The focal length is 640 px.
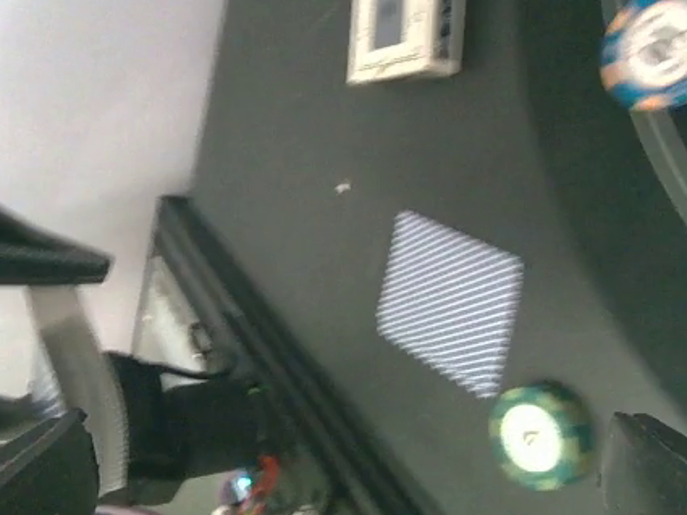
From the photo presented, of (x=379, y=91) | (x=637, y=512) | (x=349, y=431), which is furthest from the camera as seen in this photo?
(x=349, y=431)

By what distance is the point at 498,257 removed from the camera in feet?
0.921

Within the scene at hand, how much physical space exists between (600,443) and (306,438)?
209 mm

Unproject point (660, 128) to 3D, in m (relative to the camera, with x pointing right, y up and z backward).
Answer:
(0.109, 0.045, -0.217)

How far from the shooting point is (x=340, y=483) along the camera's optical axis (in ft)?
1.257

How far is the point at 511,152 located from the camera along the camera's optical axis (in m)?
0.274

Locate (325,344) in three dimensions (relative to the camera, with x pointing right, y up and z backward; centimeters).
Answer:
(-1.1, -5.5, -40.5)

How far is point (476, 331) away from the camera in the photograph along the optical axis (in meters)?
0.293

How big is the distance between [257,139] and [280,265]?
104mm

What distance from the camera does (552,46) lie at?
255mm

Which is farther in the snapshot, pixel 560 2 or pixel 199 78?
pixel 199 78

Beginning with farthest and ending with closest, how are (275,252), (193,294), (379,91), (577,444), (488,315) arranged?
(193,294) > (275,252) > (379,91) > (488,315) > (577,444)

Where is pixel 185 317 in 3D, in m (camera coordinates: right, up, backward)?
(-0.152, -0.057, -0.607)

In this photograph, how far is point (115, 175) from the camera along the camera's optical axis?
0.649 m

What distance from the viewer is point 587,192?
0.794ft

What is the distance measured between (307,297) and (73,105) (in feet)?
1.115

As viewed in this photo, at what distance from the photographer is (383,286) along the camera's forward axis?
13.86 inches

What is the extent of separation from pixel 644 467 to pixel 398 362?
260 mm

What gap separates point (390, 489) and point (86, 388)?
0.698 ft

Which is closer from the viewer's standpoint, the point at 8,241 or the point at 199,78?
the point at 8,241

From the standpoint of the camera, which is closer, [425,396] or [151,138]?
[425,396]

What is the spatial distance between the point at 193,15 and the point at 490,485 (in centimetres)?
51.2

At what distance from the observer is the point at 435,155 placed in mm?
316
